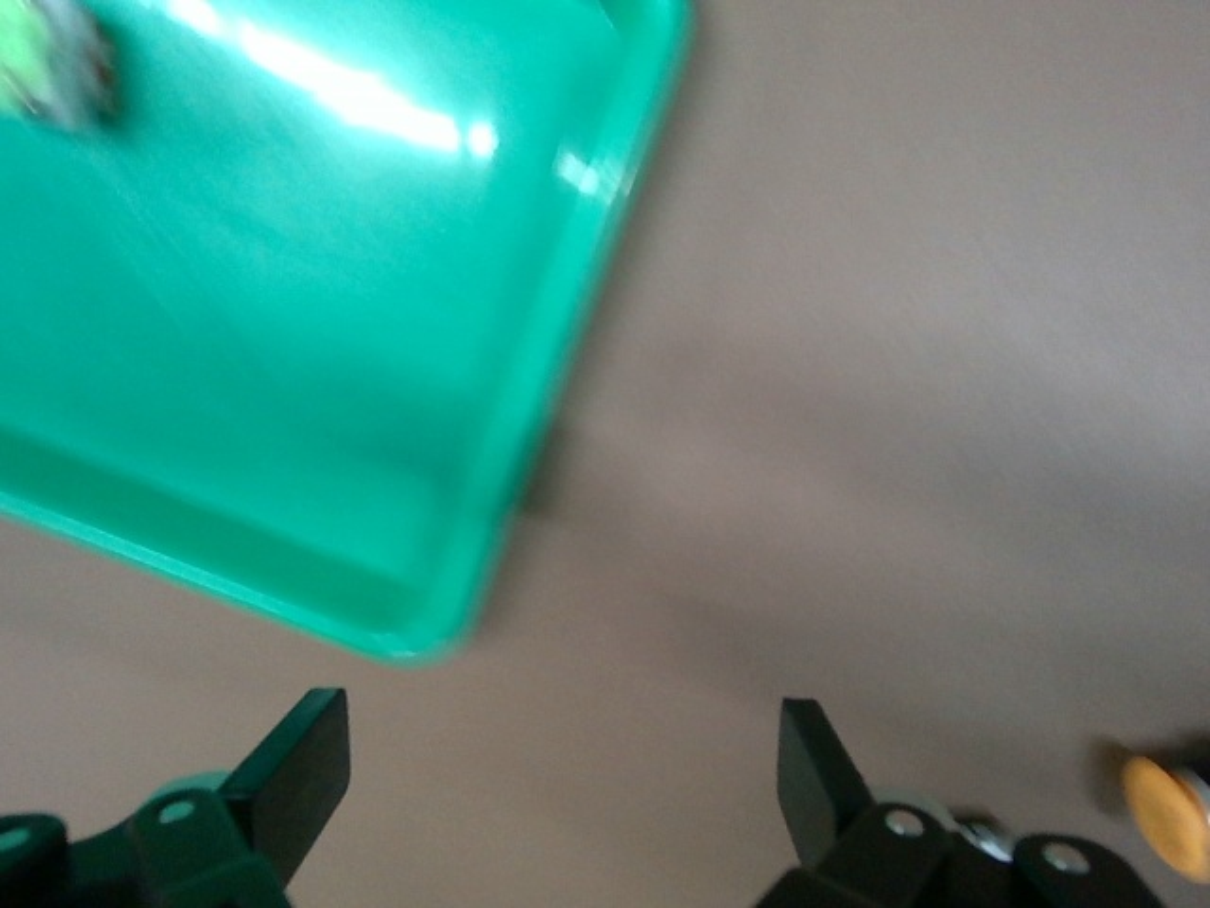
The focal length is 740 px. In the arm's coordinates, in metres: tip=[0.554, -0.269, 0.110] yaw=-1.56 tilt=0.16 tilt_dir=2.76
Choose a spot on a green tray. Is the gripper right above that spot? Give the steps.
Green tray: at (295, 288)
Going straight down, the gripper lands at: (601, 555)
Gap right in the image ≈ -0.103 m
Gap up in the image ≈ 0.100 m
Image right, in the arm's axes = (cos(yaw), sin(yaw)) = (cos(-1.56), sin(-1.56)) = (0.011, -1.000)
Image up, in the arm's axes = (-sin(yaw), cos(yaw)) = (1.000, 0.011)
Move = gap right × image right + gap up × image up = -0.103 × (0.011, -1.000) + 0.100 × (1.000, 0.011) = (0.099, 0.104) m
Goal = tip + move = (0.554, -0.269) + (0.099, 0.104) = (0.653, -0.165) m
Distance to move = √(0.099² + 0.104²) = 0.144 m
Lined up (within 0.02 m)? 0.144 ≥ 0.02, so no
